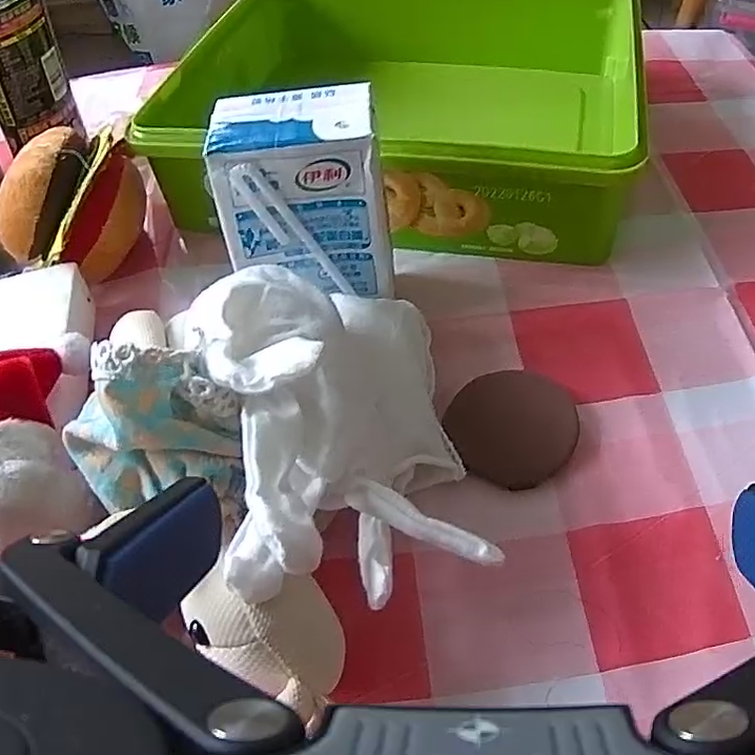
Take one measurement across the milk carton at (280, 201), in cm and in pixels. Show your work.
True size: about 6.4 cm
Edge pixels: (217, 209), (383, 188)
Size in the image = sqrt((383 - 217)^2 + (209 - 188)^2) = 167 px
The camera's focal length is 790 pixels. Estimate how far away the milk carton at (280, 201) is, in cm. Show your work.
Depth = focal length * true size / size in the image = 790 * 6.4 / 167 = 30.3 cm
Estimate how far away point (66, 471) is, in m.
0.245
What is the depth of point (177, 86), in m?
0.396
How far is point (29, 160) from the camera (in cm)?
33.0
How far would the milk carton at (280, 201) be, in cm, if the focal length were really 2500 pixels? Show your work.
Depth = focal length * true size / size in the image = 2500 * 6.4 / 167 = 95.8 cm
